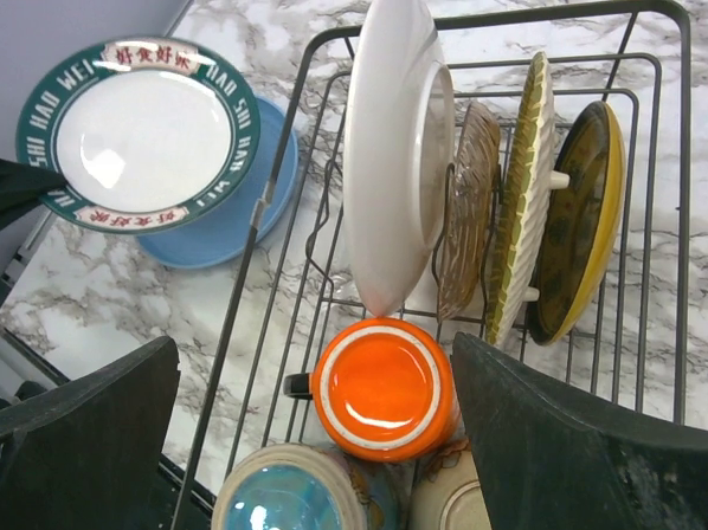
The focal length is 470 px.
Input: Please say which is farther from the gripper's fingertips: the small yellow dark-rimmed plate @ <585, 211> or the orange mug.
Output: The small yellow dark-rimmed plate
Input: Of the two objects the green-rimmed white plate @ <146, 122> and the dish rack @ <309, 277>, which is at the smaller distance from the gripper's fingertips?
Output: The dish rack
